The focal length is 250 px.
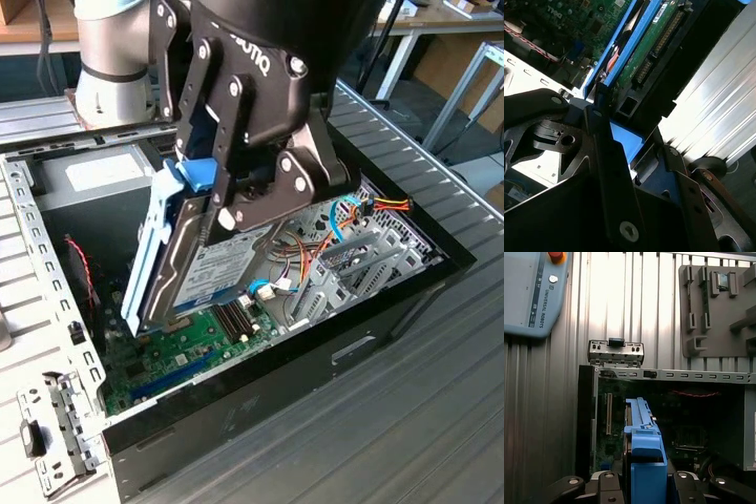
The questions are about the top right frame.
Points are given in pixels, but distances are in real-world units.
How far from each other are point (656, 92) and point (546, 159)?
49.5cm

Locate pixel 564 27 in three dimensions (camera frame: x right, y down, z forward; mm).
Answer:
(-109, -165, 406)

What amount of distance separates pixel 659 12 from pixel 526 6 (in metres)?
0.34

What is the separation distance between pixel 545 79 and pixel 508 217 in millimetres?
250

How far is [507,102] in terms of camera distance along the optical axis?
0.09 meters

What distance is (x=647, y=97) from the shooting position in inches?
5.11

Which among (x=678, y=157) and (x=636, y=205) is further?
(x=678, y=157)

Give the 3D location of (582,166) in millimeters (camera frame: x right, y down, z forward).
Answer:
(-18, 16, 96)

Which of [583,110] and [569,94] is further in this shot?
[569,94]

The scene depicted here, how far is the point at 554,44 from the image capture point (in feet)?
1.10

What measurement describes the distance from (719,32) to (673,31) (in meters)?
0.02

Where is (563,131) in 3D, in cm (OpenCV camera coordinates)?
(-3.0, 0.3, 11.1)

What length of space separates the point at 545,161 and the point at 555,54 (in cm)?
32.6

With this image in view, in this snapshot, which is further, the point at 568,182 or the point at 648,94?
the point at 648,94

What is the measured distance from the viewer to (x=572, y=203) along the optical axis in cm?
7.3

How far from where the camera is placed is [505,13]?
1.048 feet

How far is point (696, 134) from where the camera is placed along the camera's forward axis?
522 millimetres

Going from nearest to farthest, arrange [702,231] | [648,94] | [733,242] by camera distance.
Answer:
[702,231] < [733,242] < [648,94]

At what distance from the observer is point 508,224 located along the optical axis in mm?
58

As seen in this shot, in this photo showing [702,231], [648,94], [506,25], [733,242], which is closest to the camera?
[702,231]

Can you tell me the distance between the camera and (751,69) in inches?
17.85

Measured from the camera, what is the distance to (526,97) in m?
0.10
